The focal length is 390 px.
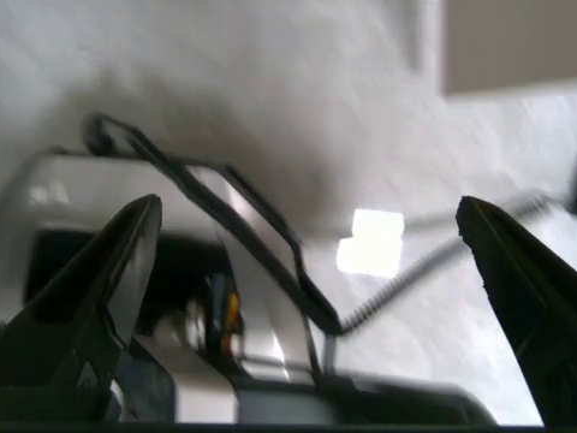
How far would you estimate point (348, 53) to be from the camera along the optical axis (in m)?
0.665

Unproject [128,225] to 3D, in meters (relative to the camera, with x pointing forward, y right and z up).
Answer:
(0.105, -0.043, -0.002)

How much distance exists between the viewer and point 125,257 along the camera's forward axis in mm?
96

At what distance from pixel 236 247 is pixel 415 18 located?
48.6 cm

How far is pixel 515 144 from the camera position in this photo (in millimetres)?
695

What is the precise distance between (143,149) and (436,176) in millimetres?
505

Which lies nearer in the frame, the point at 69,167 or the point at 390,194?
the point at 69,167

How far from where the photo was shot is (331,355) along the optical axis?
83.7 cm

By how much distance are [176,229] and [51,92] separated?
42.0 centimetres

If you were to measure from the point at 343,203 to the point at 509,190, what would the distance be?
0.301m

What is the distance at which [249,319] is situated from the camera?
0.510m

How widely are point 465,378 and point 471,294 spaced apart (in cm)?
20.1

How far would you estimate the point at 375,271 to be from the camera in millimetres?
773

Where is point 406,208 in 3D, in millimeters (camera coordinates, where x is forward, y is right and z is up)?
(733, 220, 15)

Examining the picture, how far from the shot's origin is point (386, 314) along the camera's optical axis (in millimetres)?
798

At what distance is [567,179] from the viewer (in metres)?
0.705

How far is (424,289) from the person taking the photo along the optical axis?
779 millimetres

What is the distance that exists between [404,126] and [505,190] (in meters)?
0.222

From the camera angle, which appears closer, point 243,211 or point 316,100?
point 243,211

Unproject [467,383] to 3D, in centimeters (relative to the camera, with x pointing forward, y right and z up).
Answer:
(83.8, 38.0, -35.5)

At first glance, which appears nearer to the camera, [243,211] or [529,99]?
[243,211]
